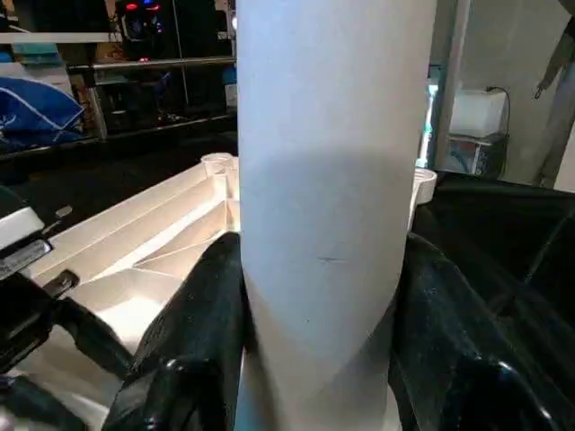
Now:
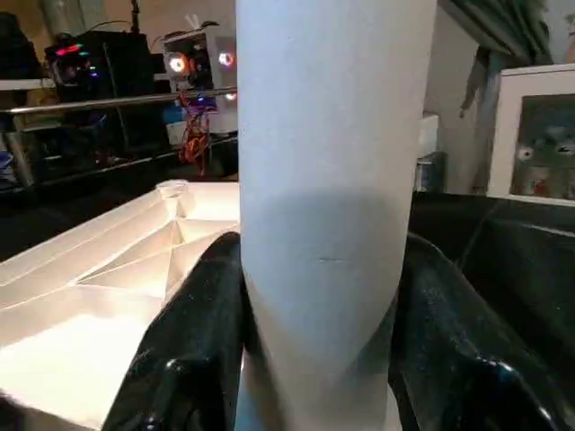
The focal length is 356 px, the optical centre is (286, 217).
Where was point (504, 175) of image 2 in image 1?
out of view
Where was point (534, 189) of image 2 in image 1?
out of view
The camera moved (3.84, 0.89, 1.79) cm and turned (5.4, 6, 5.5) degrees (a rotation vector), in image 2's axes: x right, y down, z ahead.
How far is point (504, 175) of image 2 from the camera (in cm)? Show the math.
In image 1: out of view, so can't triangulate
Depth ≈ 107.5 cm
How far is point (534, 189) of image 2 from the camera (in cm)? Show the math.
In image 1: out of view, so can't triangulate
Depth ≈ 106.0 cm
